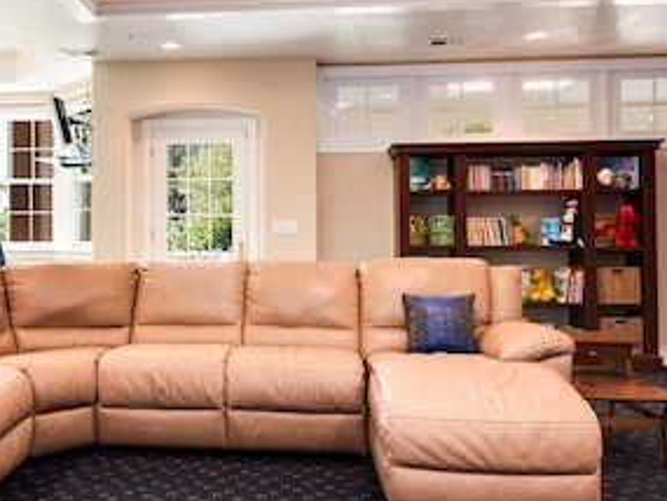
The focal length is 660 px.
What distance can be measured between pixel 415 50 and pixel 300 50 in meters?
0.91

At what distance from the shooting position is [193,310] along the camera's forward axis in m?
3.73

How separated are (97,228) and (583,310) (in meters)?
3.99

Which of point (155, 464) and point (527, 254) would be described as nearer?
point (155, 464)

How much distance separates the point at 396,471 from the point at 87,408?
158 centimetres

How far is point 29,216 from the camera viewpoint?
21.7 ft

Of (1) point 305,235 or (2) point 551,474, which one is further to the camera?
(1) point 305,235

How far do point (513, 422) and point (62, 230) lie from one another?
17.7 ft

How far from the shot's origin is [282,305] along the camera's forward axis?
148 inches

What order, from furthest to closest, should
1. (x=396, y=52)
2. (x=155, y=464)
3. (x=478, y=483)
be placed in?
(x=396, y=52)
(x=155, y=464)
(x=478, y=483)

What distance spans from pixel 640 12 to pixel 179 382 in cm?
374

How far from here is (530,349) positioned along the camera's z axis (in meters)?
3.22

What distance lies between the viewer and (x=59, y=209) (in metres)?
6.60

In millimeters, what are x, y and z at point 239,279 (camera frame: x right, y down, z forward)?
(-571, 168, 3837)

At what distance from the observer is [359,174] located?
5.73 metres

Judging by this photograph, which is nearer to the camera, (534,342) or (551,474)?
(551,474)

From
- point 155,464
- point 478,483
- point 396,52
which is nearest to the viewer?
point 478,483

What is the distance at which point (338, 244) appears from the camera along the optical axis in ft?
18.9

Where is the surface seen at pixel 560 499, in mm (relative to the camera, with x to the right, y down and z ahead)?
(810, 911, 2604)

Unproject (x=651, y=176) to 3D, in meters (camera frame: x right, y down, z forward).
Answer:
(2.43, -0.59, 5.53)

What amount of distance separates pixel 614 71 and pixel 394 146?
1.94m

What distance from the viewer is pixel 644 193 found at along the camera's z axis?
18.1 ft

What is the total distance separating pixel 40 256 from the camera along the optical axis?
661cm
